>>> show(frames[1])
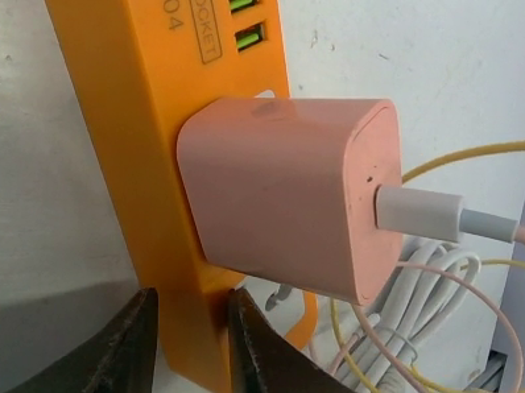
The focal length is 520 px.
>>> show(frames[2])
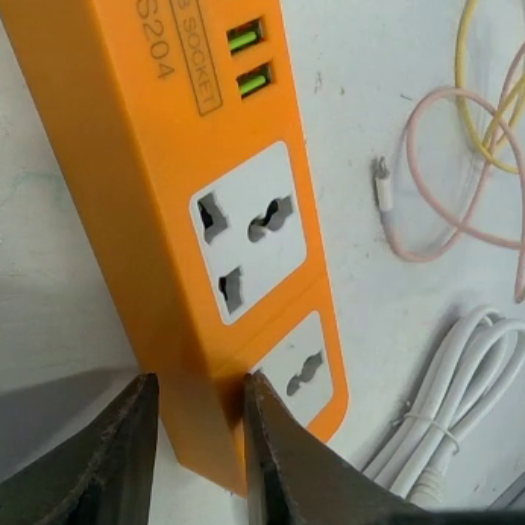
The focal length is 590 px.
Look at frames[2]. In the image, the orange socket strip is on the left.
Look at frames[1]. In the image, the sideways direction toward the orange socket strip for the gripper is left.
